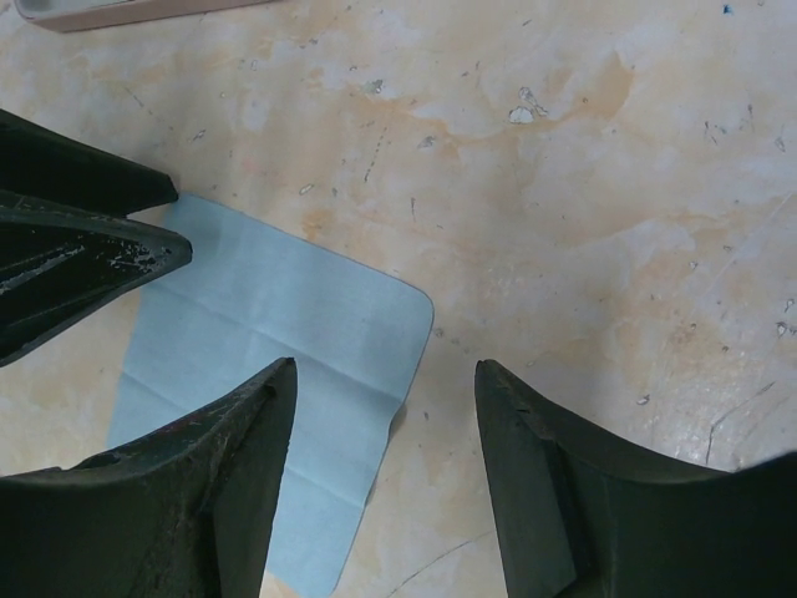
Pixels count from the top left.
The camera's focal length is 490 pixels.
1. Looking at the gripper, is the light blue cloth at pixel x=262, y=295 off to its left or its right?
left
2. How far forward must the end effector still travel before its fingertips draw even with the light blue cloth at pixel x=262, y=295? Measure in metres.
0.052
